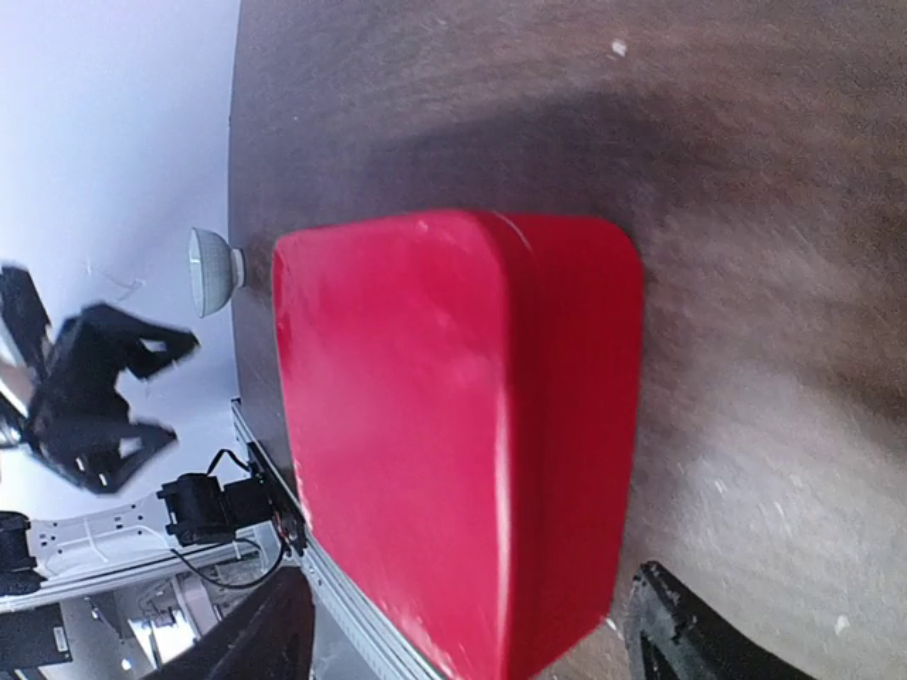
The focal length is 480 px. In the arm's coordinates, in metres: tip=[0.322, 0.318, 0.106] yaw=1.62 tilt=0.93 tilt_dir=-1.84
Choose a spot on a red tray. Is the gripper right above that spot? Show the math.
Red tray: pixel (458, 346)
Spot straight below the gripper: (680, 466)
Gap right in the picture ≈ -0.035 m
Gap up in the picture ≈ 0.046 m
Picture right, in the arm's axes = (cos(yaw), sin(yaw)) = (cos(1.62), sin(1.62)) = (-0.049, 0.999)
Picture up, in the arm's axes = (-sin(yaw), cos(yaw)) = (-0.999, -0.049)
Move = gap right × picture right + gap up × picture up = -0.035 × (-0.049, 0.999) + 0.046 × (-0.999, -0.049) = (-0.044, -0.037) m
New position = tip + move = (0.322, 0.318) + (-0.044, -0.037) = (0.278, 0.281) m
Distance to move = √((-0.044)² + (-0.037)²) = 0.057 m
Lined up (within 0.02 m)? 0.057 ≥ 0.02, so no
